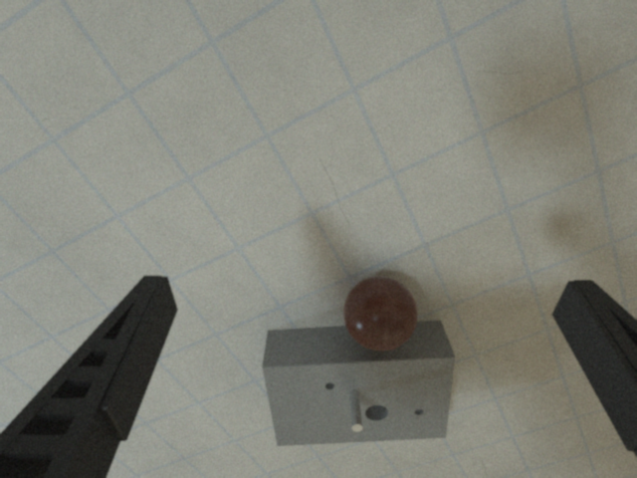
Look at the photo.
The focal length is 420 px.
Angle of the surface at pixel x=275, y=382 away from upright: 90°
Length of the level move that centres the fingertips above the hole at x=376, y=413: 14.3 cm
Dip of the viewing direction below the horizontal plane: 61°
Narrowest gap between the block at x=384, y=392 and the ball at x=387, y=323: 0.5 cm
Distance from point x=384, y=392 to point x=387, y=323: 5.8 cm
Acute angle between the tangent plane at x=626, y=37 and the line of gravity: 90°
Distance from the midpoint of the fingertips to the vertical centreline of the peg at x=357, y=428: 12.4 cm
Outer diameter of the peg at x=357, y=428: 0.6 cm
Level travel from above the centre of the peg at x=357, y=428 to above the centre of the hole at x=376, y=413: 2.2 cm
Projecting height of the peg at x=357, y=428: 2.3 cm
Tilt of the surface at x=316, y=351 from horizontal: 90°
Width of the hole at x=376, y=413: 1.4 cm
